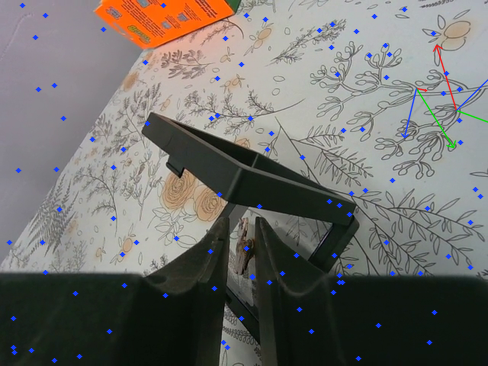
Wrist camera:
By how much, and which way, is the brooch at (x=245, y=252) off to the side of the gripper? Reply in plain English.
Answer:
Close to 0.2 centimetres right.
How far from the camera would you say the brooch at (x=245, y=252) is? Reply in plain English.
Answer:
15.0 centimetres or so.
